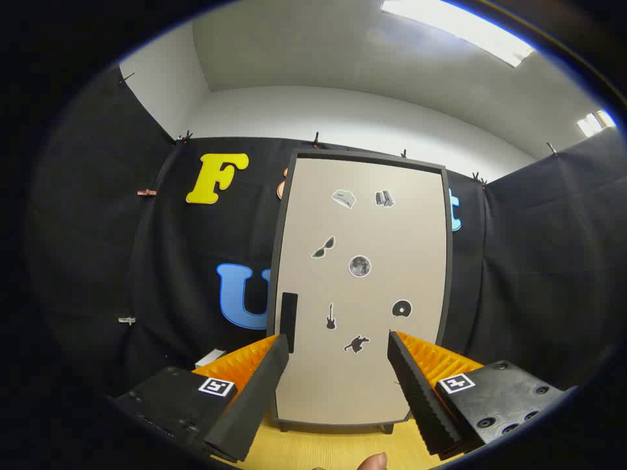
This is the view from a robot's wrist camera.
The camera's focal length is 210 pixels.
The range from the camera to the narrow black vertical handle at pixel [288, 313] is 14.7 inches.
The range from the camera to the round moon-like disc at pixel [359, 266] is 15.1 inches.
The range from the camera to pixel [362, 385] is 13.2 inches.
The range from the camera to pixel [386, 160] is 16.5 inches.
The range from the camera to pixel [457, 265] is 36.1 inches.
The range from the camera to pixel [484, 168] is 50.3 inches.
